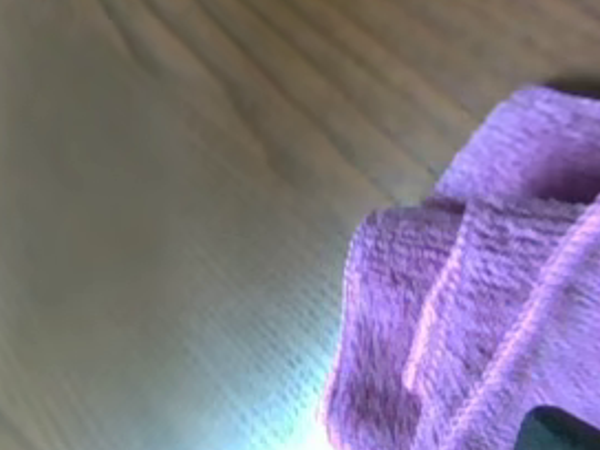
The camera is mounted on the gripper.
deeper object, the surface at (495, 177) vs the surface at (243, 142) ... the surface at (243, 142)
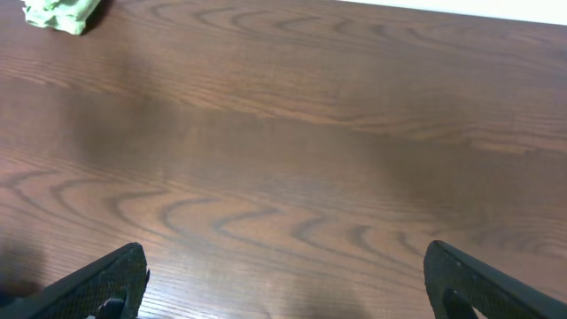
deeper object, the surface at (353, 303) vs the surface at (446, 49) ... the surface at (446, 49)
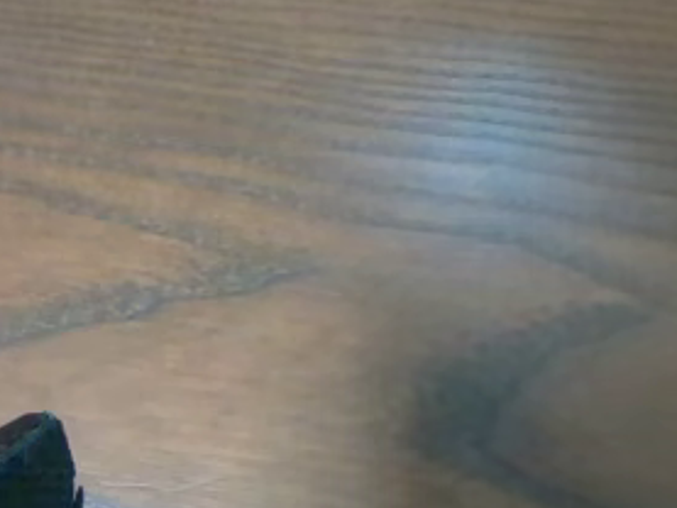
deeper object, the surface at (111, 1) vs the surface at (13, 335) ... the surface at (111, 1)
